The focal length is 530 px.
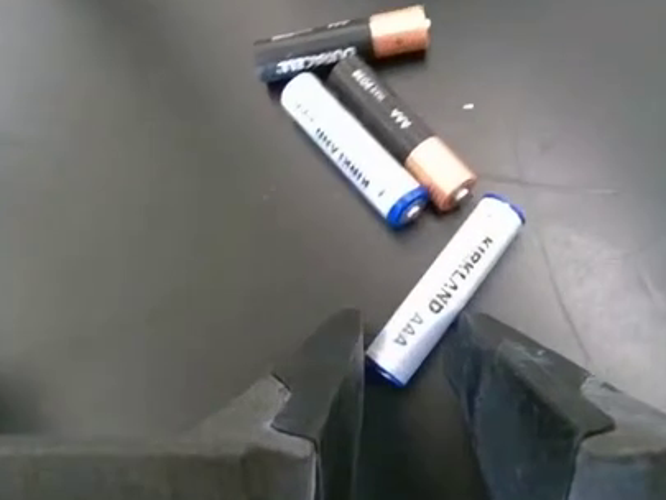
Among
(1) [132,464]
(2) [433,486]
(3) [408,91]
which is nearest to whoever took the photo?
(1) [132,464]

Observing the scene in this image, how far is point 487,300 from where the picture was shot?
9.8 centimetres

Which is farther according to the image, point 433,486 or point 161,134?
point 161,134

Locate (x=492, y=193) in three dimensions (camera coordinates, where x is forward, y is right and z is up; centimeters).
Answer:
(10.4, 3.2, 1.1)

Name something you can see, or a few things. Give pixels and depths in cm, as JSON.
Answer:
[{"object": "white battery", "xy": [438, 296], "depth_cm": 9.7}]

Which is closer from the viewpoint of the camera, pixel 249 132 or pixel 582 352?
pixel 582 352

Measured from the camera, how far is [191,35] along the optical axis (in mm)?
127

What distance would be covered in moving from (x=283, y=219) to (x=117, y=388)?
0.045m

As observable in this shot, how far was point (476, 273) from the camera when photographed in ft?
0.319

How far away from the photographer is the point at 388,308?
0.329 ft

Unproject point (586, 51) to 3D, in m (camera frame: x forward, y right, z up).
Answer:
(0.110, 0.054, 0.042)

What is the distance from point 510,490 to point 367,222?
53 mm

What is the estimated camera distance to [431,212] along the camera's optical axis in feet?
0.343

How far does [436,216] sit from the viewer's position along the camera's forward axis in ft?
0.342

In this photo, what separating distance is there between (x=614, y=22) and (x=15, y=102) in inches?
5.42

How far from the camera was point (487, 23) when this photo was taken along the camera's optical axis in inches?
4.55

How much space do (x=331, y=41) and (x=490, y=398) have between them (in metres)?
0.079

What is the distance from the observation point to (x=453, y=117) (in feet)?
0.361
